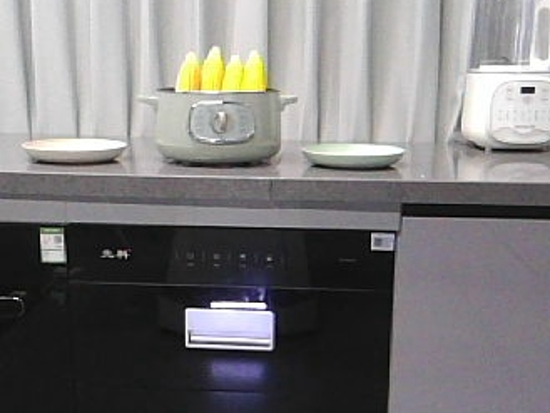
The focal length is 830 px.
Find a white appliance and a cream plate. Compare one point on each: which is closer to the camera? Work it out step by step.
White appliance: pixel (514, 81), depth ≈ 174.7 cm
Cream plate: pixel (50, 151), depth ≈ 152.0 cm
Comparison: 152.0 < 174.7
Closer to the camera: cream plate
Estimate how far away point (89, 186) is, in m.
1.45
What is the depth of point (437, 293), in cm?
145.7
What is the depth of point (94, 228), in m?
1.47
